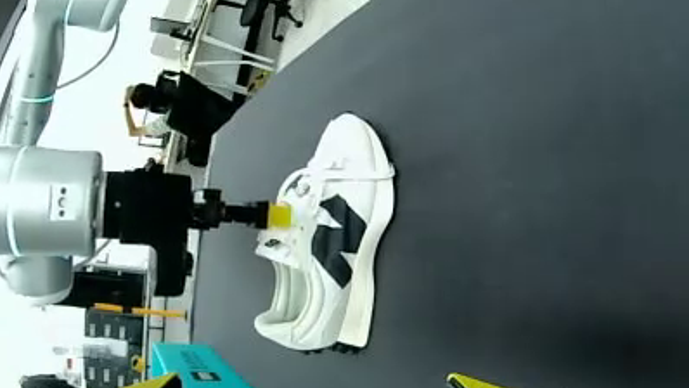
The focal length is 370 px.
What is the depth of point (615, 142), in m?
0.199
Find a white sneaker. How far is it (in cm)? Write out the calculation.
Pixel: (340, 198)
Edge pixels: (301, 348), (348, 115)
Apparent size = √((348 - 301)² + (348 - 115)²) = 238 px
Physical size ≈ 27.6 cm
Depth = focal length × physical size / apparent size = 370 × 27.6 / 238 = 42.9 cm
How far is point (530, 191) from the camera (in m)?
0.266
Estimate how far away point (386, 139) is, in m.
0.434
